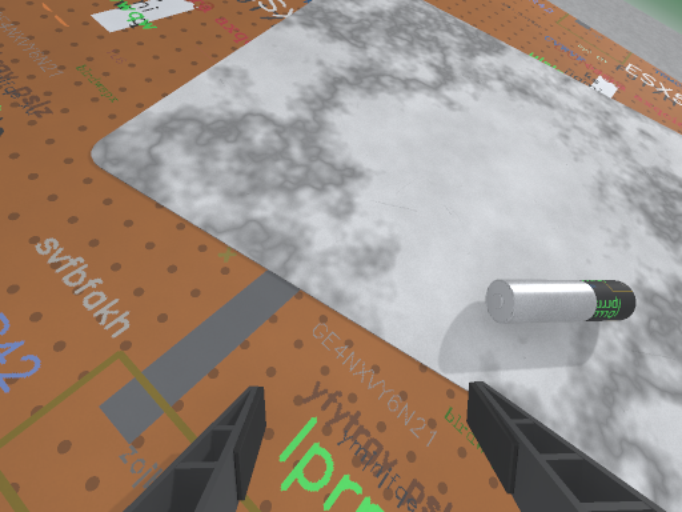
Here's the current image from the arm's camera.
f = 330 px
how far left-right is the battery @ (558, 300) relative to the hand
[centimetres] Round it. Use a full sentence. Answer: I need to move sideways to line up with the battery @ (558, 300), and the move is 9 centimetres to the right.
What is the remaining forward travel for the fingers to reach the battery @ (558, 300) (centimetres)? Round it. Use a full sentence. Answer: Along the gripper's pointing direction, the battery @ (558, 300) lies ahead of the fingertips by 4 centimetres.
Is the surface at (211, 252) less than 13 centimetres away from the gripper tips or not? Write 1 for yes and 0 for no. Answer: 1
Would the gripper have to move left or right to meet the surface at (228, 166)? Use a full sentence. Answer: The surface at (228, 166) lies to the gripper's left.
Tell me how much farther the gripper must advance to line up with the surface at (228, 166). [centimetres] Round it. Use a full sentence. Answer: In the gripper's forward direction, the gap from the tips to the surface at (228, 166) measures 8 centimetres.
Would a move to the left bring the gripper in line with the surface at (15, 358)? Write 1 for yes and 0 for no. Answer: 1
